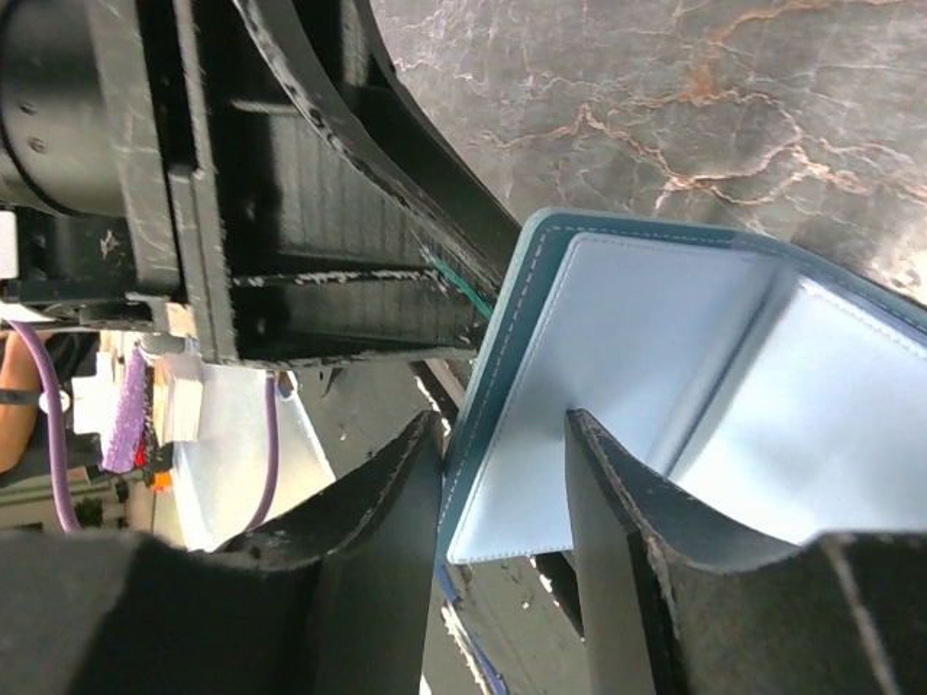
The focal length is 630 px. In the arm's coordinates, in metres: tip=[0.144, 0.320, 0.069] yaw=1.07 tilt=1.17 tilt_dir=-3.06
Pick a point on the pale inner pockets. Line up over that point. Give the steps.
Pale inner pockets: pixel (797, 420)
Going straight down, the gripper lands at: (666, 406)
Offset right in the picture ≈ 0.043 m
Offset up in the picture ≈ 0.000 m
Picture right, in the arm's axes = (cos(yaw), sin(yaw)) = (cos(1.07), sin(1.07)) = (0.480, 0.877)
Picture up, in the arm's axes = (-sin(yaw), cos(yaw)) = (-0.877, 0.480)
Move = offset right × picture right + offset up × picture up = 0.043 × (0.480, 0.877) + 0.000 × (-0.877, 0.480) = (0.021, 0.038) m
Goal = tip + move = (0.144, 0.320) + (0.021, 0.038) = (0.165, 0.358) m
Length of the move = √(0.021² + 0.038²) = 0.043 m
Lined up to begin with (within 0.02 m)? 0.043 ≥ 0.02, so no
